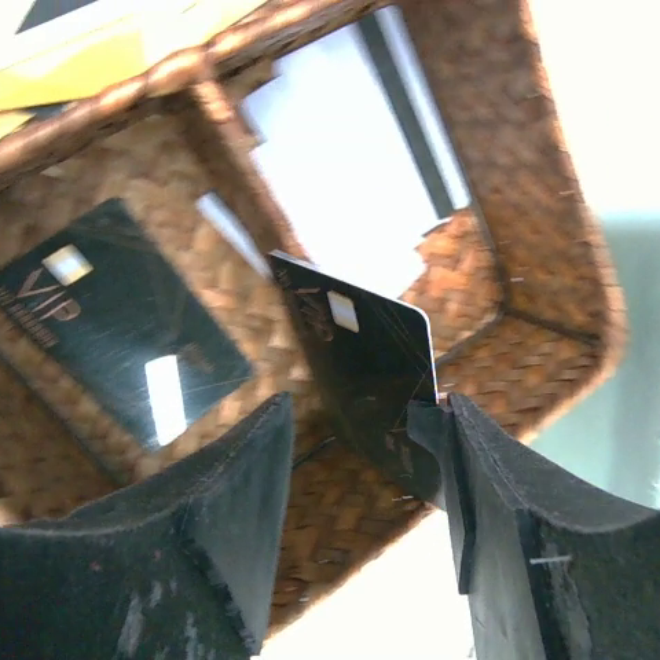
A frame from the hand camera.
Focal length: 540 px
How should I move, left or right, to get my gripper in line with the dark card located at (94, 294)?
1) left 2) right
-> 1
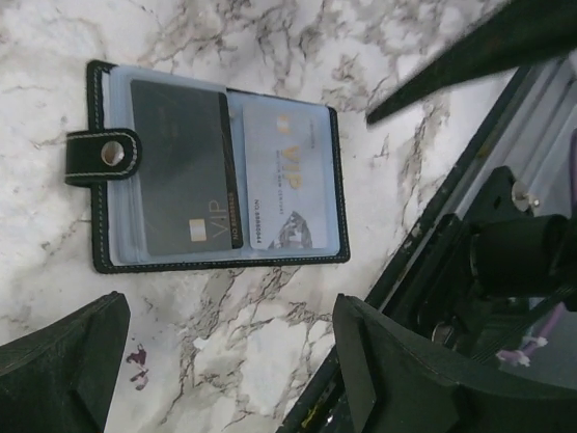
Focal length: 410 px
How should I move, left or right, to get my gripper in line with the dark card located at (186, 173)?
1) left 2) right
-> 1
